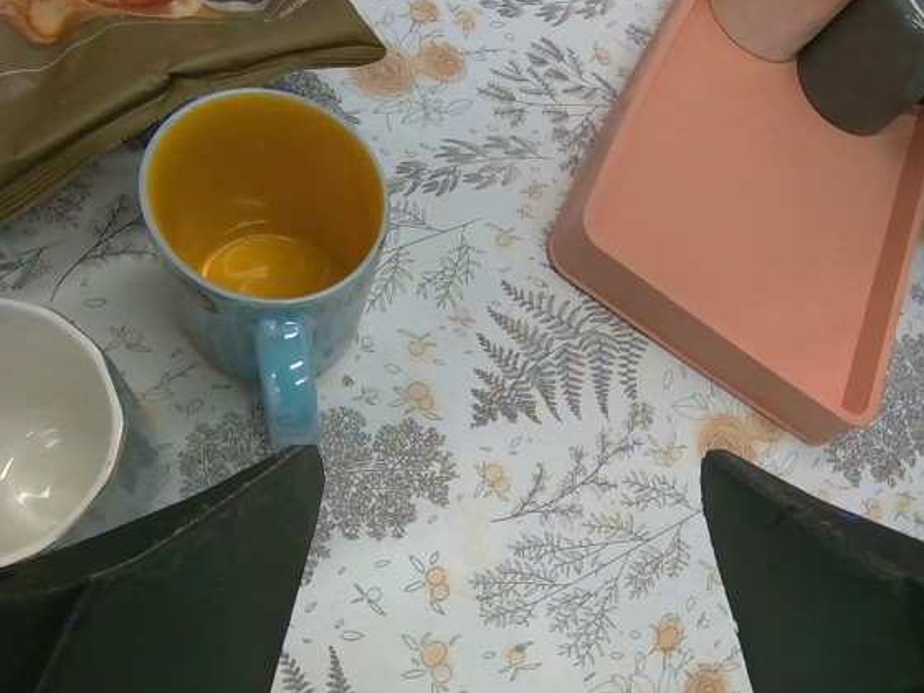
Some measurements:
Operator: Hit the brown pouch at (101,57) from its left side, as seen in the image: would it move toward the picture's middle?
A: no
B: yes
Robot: B
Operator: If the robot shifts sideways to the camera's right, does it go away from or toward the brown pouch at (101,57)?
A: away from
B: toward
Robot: A
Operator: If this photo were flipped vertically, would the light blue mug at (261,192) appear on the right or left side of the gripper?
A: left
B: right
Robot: A
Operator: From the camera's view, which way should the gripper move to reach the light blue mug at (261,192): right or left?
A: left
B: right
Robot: A
